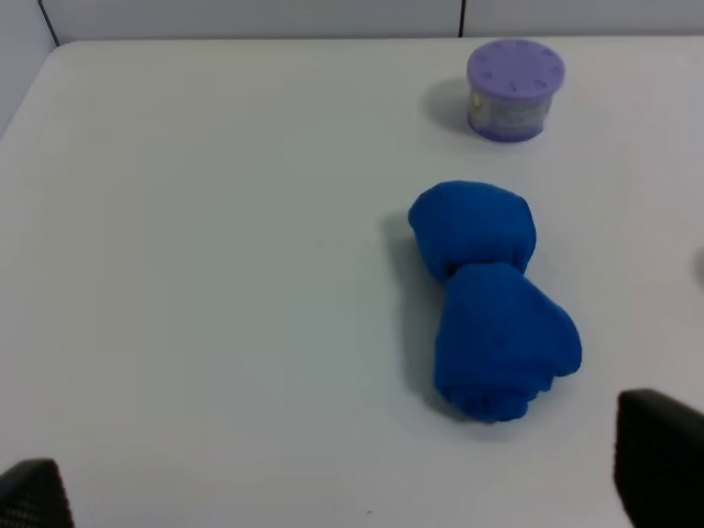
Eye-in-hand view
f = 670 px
What's the camera's distance to the blue cloth @ (465,222)?
Answer:
416 mm
The blue cloth @ (465,222) width?
Answer:
74 mm
Planning a pinch grasp on the can @ (514,74): how wide is it?
Answer:
66 mm
